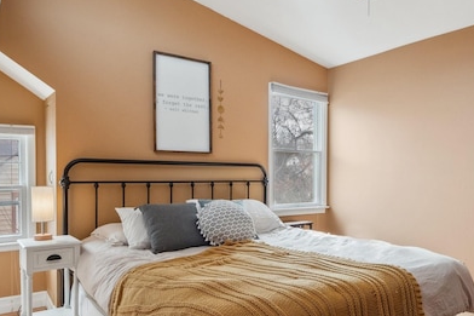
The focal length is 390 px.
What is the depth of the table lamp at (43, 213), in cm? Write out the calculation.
Opposite edges: (42, 186), (44, 240)
Actual size ≈ 39.4 cm
Size in pixels = √((44 − 42)² + (240 − 186)²) = 54 px
Depth = focal length × actual size / size in pixels = 390 × 39.4 / 54 = 284.6 cm
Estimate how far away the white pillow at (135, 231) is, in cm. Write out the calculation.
Opposite edges: (127, 207), (141, 249)
Actual size ≈ 32.4 cm
Size in pixels = √((141 − 127)² + (249 − 207)²) = 44 px
Depth = focal length × actual size / size in pixels = 390 × 32.4 / 44 = 287.2 cm
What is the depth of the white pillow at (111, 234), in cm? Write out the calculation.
Opposite edges: (90, 235), (124, 234)
Actual size ≈ 26.0 cm
Size in pixels = √((124 − 90)² + (235 − 234)²) = 34 px
Depth = focal length × actual size / size in pixels = 390 × 26.0 / 34 = 298.2 cm
